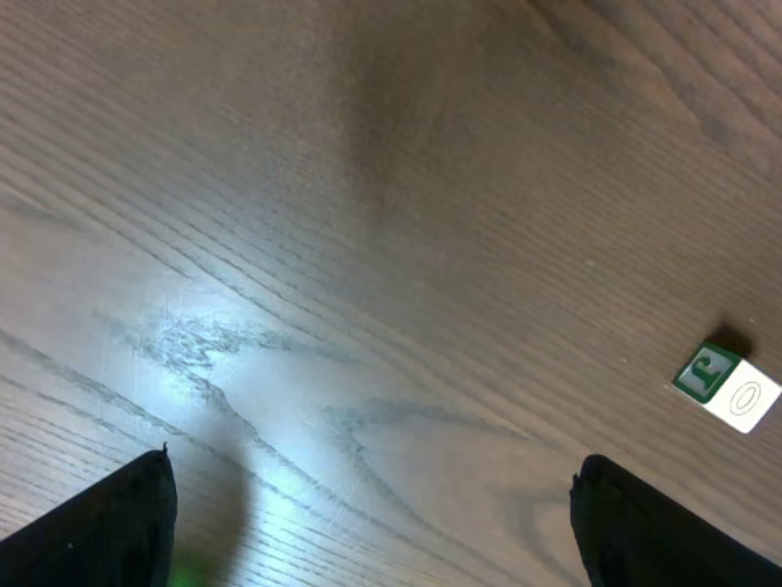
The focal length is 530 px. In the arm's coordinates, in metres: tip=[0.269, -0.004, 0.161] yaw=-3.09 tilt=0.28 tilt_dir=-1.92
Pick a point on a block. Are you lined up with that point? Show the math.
Block: at (720, 380)
Where the gripper would land: (334, 294)
Offset right in the picture: about 0.194 m
Offset up in the picture: about -0.040 m
Picture right, in the arm's axes = (cos(yaw), sin(yaw)) = (cos(-3.09), sin(-3.09)) = (-0.999, -0.052)
Picture up, in the arm's axes = (-sin(yaw), cos(yaw)) = (0.052, -0.999)
Move = offset right * picture right + offset up * picture up = 0.194 * (-0.999, -0.052) + (-0.040) * (0.052, -0.999) = (-0.196, 0.030) m
New position = tip + move = (0.269, -0.004) + (-0.196, 0.030) = (0.073, 0.026) m
Distance to move = sqrt((-0.196)^2 + 0.030^2) = 0.198 m
Lined up (within 0.02 m)? 0.198 >= 0.02, so no
